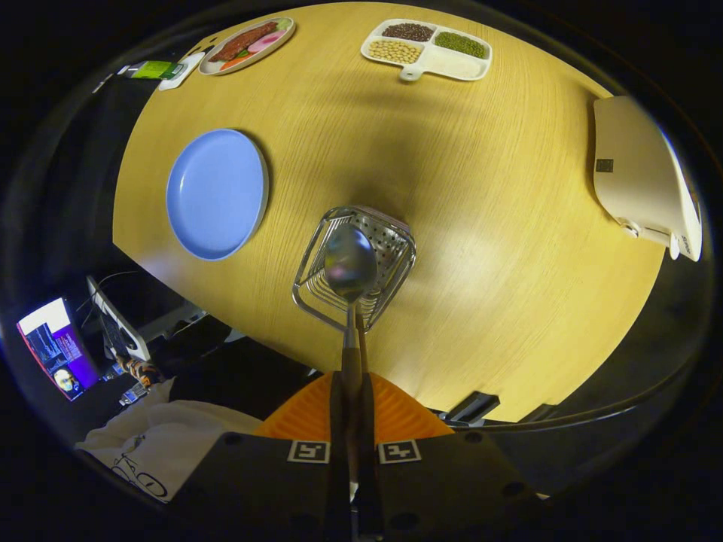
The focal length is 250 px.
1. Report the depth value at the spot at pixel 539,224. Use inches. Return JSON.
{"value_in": 8.8}
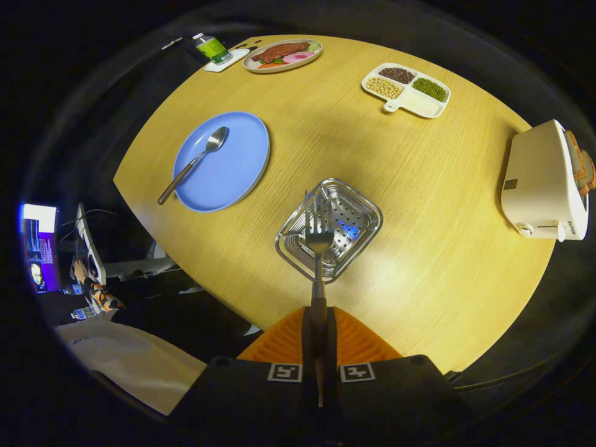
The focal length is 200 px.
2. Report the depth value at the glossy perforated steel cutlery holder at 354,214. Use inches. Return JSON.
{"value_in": 10.4}
